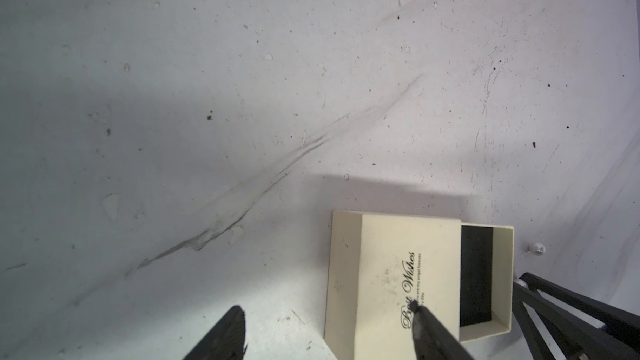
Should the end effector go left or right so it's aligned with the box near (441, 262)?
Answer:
Right.
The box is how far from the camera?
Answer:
About 0.149 meters.
